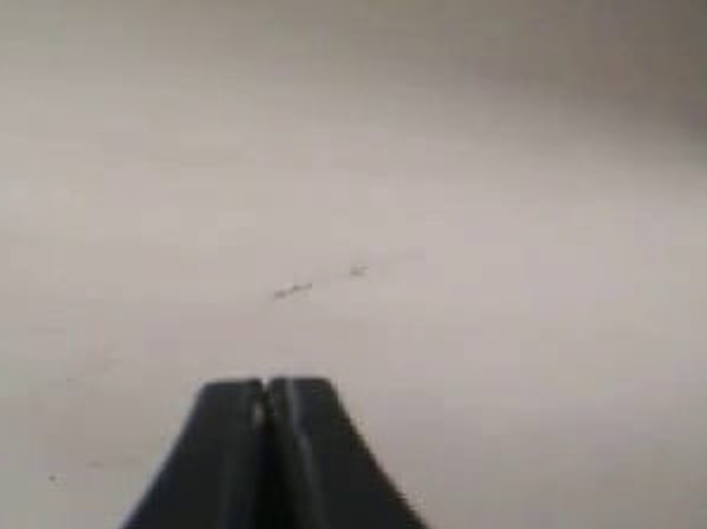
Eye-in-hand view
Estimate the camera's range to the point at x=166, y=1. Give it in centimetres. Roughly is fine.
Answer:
~52 cm
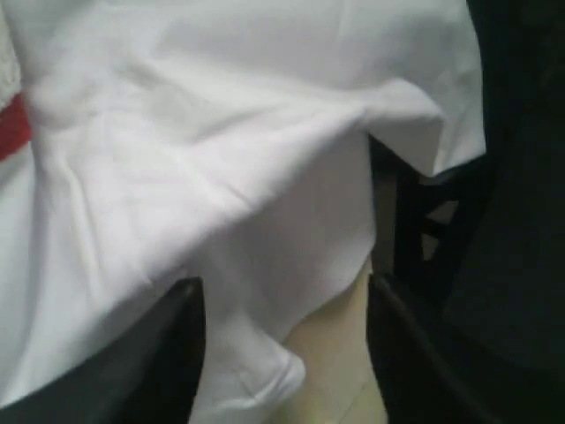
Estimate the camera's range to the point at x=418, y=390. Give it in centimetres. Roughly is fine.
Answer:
~8 cm
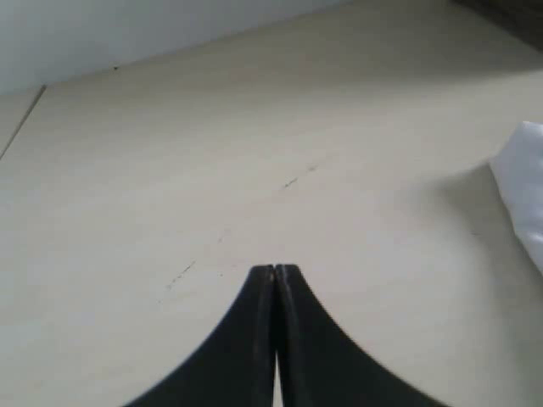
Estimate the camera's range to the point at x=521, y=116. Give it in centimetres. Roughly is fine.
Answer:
~36 cm
